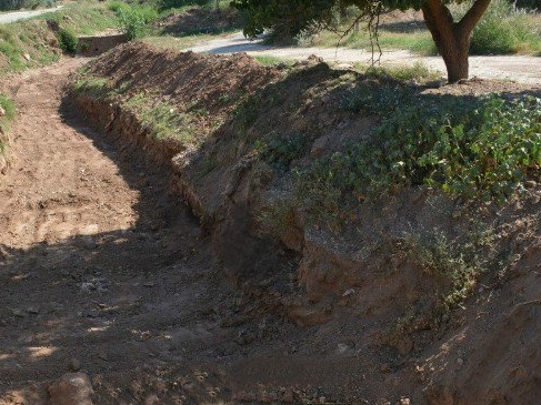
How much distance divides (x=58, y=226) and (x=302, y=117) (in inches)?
150

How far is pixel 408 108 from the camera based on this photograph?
8.61 meters

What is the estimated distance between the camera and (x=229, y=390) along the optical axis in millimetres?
6993

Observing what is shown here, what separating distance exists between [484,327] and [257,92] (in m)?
6.33

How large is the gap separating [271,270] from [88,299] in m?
2.06

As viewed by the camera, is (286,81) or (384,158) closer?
(384,158)

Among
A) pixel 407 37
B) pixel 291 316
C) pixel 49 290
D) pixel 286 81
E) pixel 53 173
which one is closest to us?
pixel 291 316

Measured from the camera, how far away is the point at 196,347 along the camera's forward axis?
7.71 m

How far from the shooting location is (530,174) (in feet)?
24.1

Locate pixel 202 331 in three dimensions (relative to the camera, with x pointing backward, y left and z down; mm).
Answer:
(-8045, 650, 1233)

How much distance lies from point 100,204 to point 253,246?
4181 mm

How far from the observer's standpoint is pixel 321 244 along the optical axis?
312 inches

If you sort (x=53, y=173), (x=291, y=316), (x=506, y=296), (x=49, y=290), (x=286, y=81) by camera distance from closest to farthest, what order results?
1. (x=506, y=296)
2. (x=291, y=316)
3. (x=49, y=290)
4. (x=286, y=81)
5. (x=53, y=173)

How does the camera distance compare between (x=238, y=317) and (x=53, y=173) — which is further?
(x=53, y=173)

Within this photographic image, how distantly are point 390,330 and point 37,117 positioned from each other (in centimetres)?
1361

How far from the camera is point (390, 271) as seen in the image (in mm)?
7325

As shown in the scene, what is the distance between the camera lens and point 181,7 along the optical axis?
3962cm

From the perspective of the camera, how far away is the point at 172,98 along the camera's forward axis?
604 inches

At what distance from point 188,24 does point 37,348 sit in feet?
83.8

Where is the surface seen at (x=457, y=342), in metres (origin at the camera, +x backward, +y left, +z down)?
(-6.52, -1.42, 1.07)

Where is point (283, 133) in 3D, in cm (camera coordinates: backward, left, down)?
(-1002, -15, -80)

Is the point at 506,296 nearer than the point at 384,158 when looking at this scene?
Yes

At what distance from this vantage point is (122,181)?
13.7 m
